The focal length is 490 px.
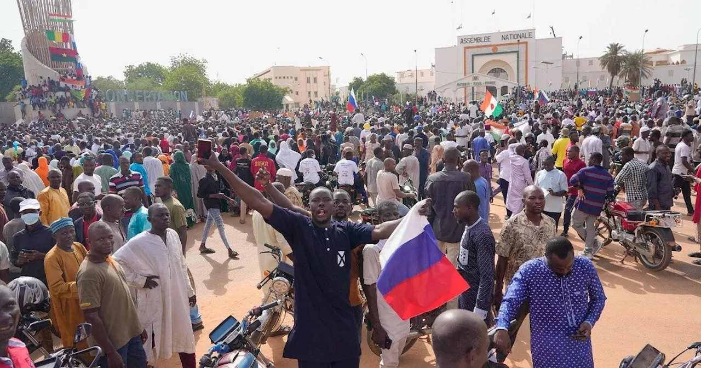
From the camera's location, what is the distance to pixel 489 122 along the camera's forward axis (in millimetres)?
16641

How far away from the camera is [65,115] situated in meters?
44.4

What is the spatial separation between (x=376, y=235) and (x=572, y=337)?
1416 mm

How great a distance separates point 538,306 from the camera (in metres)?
3.22

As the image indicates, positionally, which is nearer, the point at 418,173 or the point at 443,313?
the point at 443,313

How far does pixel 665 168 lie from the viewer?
7969 millimetres

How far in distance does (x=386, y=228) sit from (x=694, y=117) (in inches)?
677

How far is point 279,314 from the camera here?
4895 millimetres

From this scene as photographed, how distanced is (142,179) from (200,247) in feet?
5.32

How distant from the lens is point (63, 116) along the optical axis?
140ft

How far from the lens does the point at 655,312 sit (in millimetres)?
5805

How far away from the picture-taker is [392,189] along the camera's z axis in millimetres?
8031

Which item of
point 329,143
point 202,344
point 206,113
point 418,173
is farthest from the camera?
point 206,113

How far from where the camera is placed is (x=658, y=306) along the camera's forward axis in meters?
5.98

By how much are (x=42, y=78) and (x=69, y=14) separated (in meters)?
11.3

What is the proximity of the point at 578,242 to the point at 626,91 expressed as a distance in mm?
38542

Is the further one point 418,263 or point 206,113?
point 206,113

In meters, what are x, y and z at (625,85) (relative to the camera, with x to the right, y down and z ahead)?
(25.39, -9.12, 45.41)

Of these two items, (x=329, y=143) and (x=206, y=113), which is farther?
(x=206, y=113)

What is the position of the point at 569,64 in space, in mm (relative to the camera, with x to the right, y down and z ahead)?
(31891, -17363, 71750)

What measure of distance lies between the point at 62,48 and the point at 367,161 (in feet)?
165

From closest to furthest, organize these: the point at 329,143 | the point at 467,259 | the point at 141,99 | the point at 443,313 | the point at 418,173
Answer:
the point at 443,313
the point at 467,259
the point at 418,173
the point at 329,143
the point at 141,99

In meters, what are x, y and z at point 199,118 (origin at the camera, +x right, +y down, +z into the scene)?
(-10.26, -4.45, 33.47)
